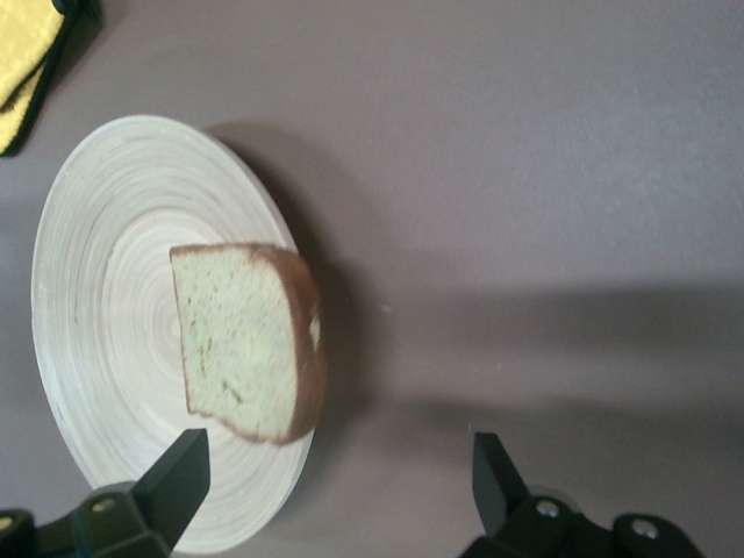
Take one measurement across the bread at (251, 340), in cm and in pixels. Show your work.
Actual size ≈ 10.9 cm
Edges: (241, 243), (263, 442)
Apparent size = √((263 − 241)² + (442 − 243)²) = 200 px
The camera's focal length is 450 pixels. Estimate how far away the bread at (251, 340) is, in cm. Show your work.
Depth = focal length × actual size / apparent size = 450 × 10.9 / 200 = 24.5 cm
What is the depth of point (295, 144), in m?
0.283
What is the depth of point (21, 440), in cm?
50.3
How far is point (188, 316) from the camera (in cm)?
29.3
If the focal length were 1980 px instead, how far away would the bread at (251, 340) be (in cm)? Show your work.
Depth = focal length × actual size / apparent size = 1980 × 10.9 / 200 = 107.9 cm
